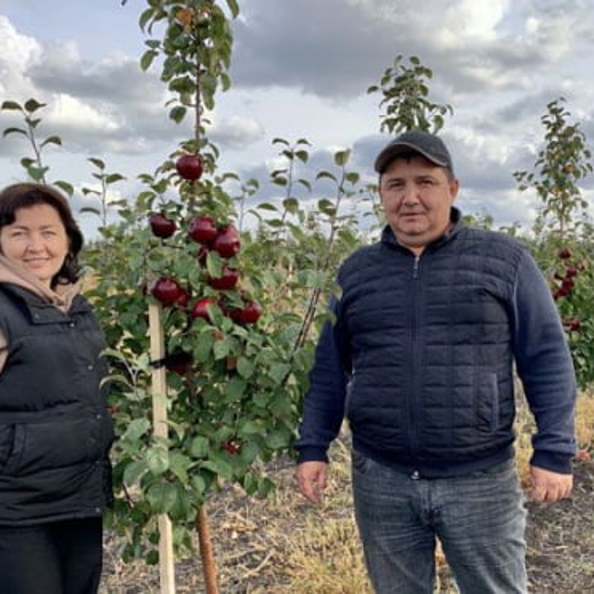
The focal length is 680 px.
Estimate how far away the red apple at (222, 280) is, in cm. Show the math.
Edge pixels: (210, 279), (238, 278)
Physical span ≈ 8.5 cm
Apparent span = √((238 - 210)² + (279 - 278)²) = 28 px
Depth = focal length × physical span / apparent span = 680 × 8.5 / 28 = 206.4 cm
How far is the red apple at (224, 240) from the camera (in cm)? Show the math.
Edge pixels: (227, 225), (227, 258)
Physical span ≈ 9.6 cm
Apparent span = 258 - 225 = 33 px
Depth = focal length × physical span / apparent span = 680 × 9.6 / 33 = 197.8 cm
